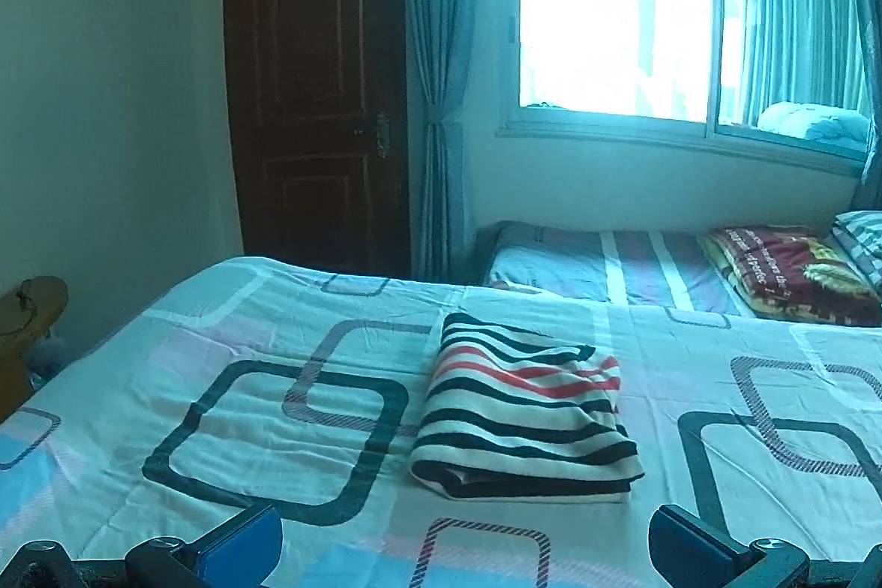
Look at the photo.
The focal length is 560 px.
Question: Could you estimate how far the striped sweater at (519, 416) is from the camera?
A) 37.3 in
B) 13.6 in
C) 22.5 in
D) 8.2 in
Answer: C) 22.5 in

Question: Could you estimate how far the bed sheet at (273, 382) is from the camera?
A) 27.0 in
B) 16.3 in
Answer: A) 27.0 in

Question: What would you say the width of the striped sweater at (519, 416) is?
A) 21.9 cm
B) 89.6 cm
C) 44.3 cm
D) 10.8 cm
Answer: A) 21.9 cm

